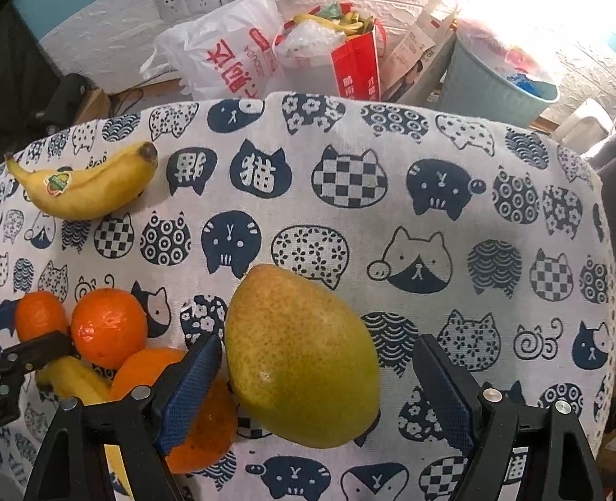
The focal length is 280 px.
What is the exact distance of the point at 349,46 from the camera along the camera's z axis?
0.37 m

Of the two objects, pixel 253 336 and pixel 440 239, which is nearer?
pixel 253 336

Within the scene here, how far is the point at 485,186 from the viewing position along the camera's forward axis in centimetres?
13.7

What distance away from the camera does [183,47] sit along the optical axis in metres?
0.42

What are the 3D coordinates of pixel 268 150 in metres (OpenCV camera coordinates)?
(-0.023, -0.059, 0.155)

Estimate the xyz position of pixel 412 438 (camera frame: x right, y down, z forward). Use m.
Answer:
(0.059, 0.105, 0.122)

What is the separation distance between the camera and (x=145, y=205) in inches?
6.47

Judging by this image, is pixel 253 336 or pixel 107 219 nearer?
pixel 253 336

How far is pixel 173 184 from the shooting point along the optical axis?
6.33 inches

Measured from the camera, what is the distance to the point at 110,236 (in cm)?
16.4

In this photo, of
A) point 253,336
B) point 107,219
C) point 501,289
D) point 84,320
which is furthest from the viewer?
point 107,219

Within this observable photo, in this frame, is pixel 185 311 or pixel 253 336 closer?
pixel 253 336

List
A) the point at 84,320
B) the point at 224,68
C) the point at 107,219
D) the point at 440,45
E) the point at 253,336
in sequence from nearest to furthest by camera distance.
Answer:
the point at 253,336, the point at 84,320, the point at 107,219, the point at 440,45, the point at 224,68

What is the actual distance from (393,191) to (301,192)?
5.1cm

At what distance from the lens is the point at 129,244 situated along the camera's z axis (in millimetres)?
162

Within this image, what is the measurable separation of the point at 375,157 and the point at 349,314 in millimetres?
87

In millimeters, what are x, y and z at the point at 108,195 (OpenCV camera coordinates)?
(-120, -35, 134)

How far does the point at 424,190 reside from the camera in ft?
0.46

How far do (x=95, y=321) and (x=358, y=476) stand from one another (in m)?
0.17

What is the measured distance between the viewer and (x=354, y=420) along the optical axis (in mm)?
91

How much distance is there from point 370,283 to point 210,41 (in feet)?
1.87

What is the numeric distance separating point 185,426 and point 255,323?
0.146ft

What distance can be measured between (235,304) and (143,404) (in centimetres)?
5.1
